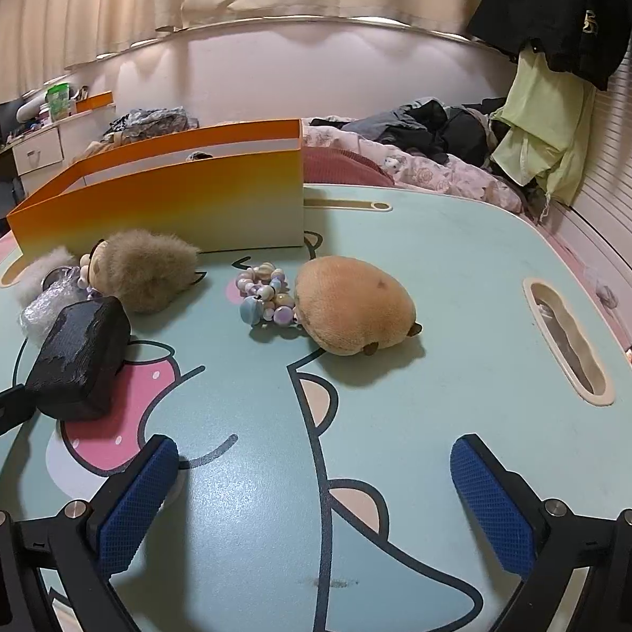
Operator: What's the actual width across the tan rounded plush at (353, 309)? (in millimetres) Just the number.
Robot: 50
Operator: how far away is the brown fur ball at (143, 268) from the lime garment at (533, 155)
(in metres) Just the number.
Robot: 1.049
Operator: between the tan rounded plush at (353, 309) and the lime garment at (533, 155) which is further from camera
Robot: lime garment
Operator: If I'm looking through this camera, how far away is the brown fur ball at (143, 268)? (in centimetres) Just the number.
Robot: 14.9
